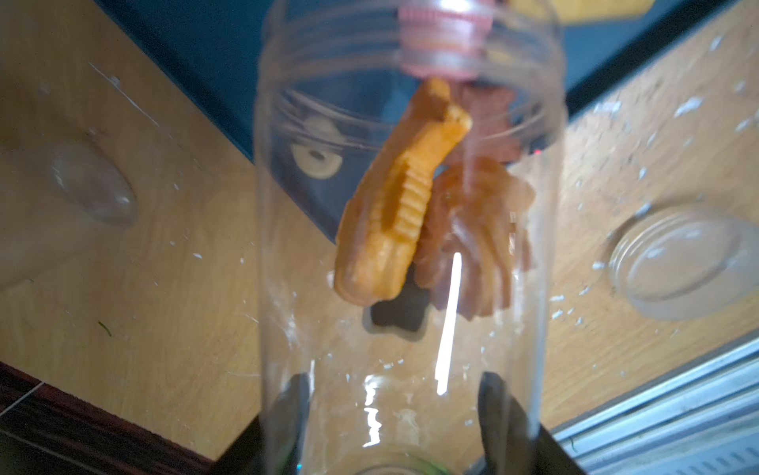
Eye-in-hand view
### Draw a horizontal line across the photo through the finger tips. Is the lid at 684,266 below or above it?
above

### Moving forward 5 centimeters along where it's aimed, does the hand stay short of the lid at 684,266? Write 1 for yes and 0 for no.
1

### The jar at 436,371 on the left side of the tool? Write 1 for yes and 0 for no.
0

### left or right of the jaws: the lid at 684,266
right

